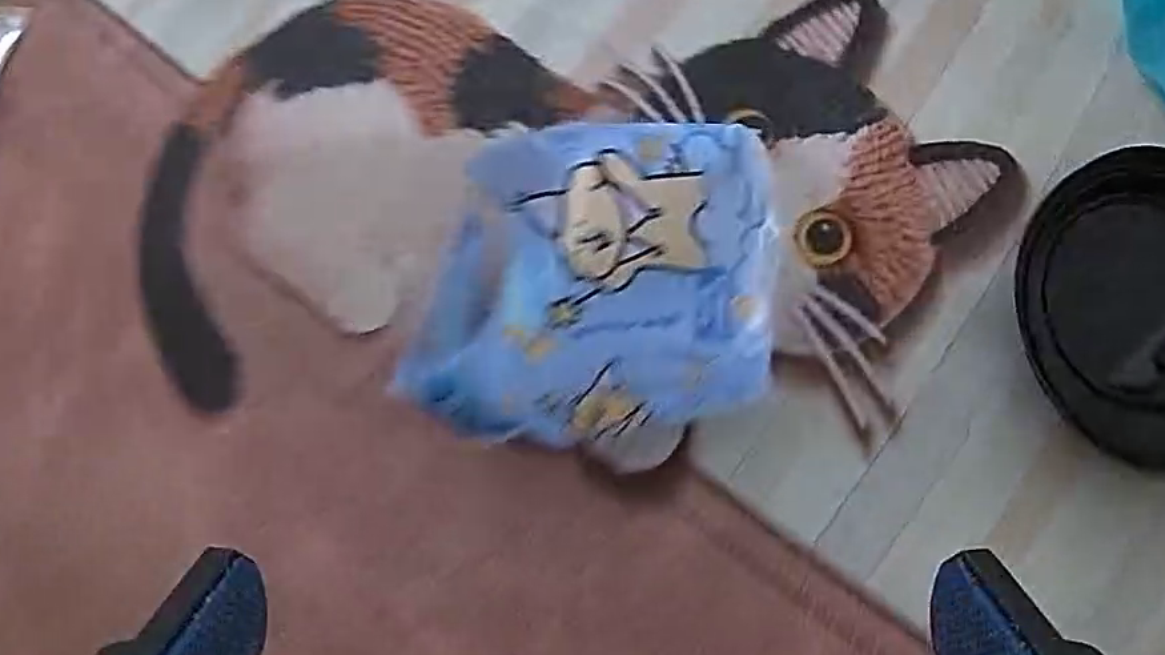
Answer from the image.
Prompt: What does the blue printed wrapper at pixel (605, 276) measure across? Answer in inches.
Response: Approximately 3 inches.

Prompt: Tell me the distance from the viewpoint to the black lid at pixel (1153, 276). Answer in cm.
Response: Depth: 19 centimeters.

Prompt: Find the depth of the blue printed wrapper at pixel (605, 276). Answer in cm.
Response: Maybe 19 centimeters.

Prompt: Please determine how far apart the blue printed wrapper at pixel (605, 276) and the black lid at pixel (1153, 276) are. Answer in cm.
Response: Somewhere around 15 centimeters.

